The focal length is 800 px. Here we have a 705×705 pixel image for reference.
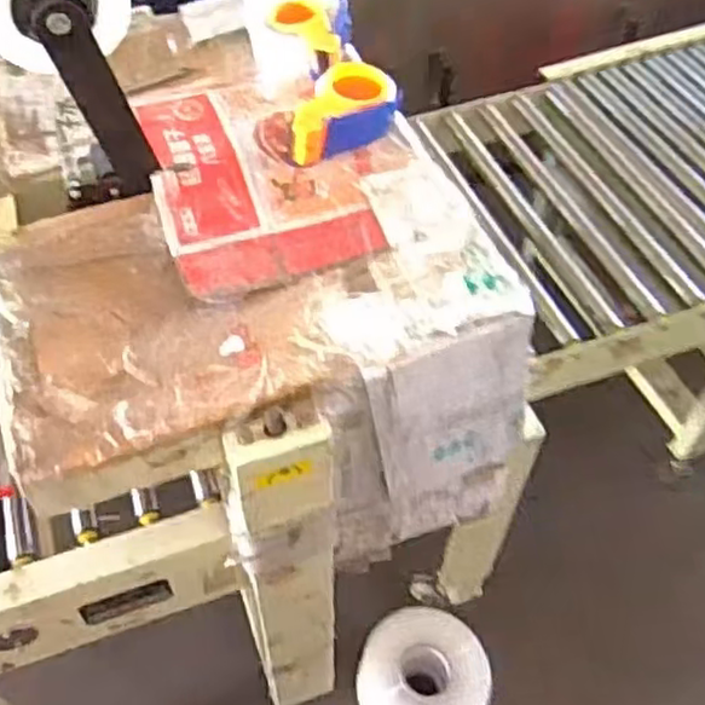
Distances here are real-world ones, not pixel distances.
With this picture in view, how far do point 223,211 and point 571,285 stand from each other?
0.55 metres

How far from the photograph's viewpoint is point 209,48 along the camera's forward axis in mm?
1074

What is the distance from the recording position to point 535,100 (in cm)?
140.1

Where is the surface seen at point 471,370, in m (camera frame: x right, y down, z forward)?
(0.118, 0.017, 0.817)

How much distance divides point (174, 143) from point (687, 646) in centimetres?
144.1

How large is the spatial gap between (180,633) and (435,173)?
1026mm

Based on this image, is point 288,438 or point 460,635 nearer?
point 288,438

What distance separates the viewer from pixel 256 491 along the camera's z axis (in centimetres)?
77.8

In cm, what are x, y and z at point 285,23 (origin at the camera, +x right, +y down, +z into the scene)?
(-8.6, -42.8, 100.4)

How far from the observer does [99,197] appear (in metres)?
0.87

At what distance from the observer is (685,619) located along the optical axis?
1.70 metres

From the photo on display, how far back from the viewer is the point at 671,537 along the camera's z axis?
1707mm

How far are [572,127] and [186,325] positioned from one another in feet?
2.85

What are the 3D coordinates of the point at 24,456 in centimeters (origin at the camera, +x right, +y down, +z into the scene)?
(-29.6, 9.4, 71.1)

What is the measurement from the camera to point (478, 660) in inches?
52.66

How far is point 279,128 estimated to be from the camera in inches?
36.52

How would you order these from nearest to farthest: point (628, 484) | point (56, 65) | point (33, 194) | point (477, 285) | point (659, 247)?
point (56, 65), point (477, 285), point (33, 194), point (659, 247), point (628, 484)

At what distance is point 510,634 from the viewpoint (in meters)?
1.93

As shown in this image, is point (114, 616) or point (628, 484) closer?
point (114, 616)

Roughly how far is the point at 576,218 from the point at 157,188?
2.373ft

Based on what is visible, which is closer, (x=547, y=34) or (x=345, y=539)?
(x=345, y=539)

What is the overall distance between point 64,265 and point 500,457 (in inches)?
21.92

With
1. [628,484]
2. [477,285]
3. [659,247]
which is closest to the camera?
[477,285]
